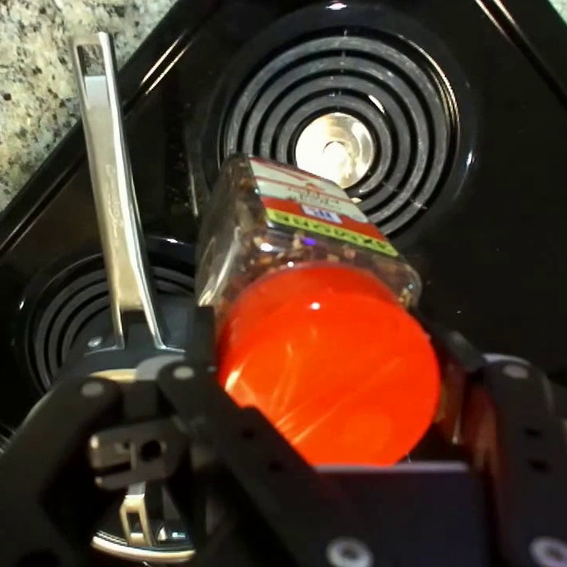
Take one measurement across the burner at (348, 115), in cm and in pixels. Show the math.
Actual size ≈ 14.5 cm
Edges: (255, 71), (449, 162)
Apparent size = √((449 − 255)² + (162 − 71)²) = 214 px
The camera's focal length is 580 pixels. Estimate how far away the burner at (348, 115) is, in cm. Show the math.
Depth = focal length × actual size ÷ apparent size = 580 × 14.5 ÷ 214 = 39.3 cm
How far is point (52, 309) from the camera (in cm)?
47.3
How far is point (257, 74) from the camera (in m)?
0.380
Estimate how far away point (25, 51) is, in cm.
44.5
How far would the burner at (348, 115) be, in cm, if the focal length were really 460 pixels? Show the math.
Depth = focal length × actual size ÷ apparent size = 460 × 14.5 ÷ 214 = 31.2 cm
